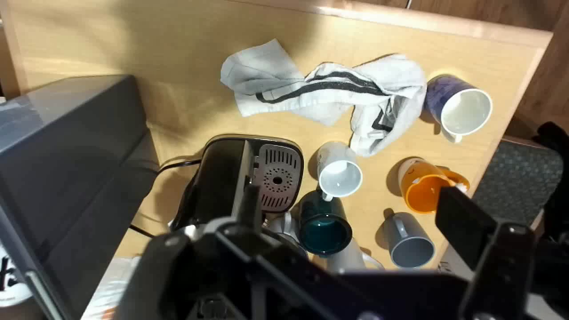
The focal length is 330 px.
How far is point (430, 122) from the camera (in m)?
0.61
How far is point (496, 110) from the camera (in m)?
0.60
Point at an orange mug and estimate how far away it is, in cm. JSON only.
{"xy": [422, 191], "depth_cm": 63.1}
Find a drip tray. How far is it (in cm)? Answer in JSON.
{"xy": [278, 175], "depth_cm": 62.5}
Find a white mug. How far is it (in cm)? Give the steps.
Position in the image: (339, 173)
Opposite edges: (333, 141), (343, 196)
Size in pixels = √((343 - 333)² + (196 - 141)²) = 56 px
Actual size ≈ 10.5 cm
Depth = focal length · actual size / size in pixels = 330 · 10.5 / 56 = 61.9 cm
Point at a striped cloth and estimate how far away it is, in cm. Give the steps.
Position in the image: (322, 91)
Opposite edges: (226, 86), (421, 109)
Size in pixels = √((421 - 226)² + (109 - 86)²) = 196 px
Actual size ≈ 33.5 cm
Depth = focal length · actual size / size in pixels = 330 · 33.5 / 196 = 56.4 cm
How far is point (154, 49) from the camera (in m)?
0.53
